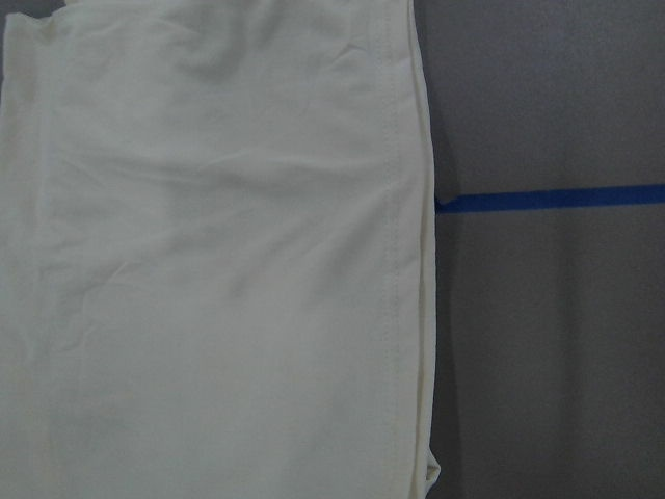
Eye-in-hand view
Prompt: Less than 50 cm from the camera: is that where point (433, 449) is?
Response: yes

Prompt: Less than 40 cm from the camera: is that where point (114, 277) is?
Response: yes

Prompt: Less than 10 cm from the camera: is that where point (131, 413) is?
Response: no

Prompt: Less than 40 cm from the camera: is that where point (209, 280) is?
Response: yes

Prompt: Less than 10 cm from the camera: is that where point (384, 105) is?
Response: no

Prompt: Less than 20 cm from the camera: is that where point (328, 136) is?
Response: no

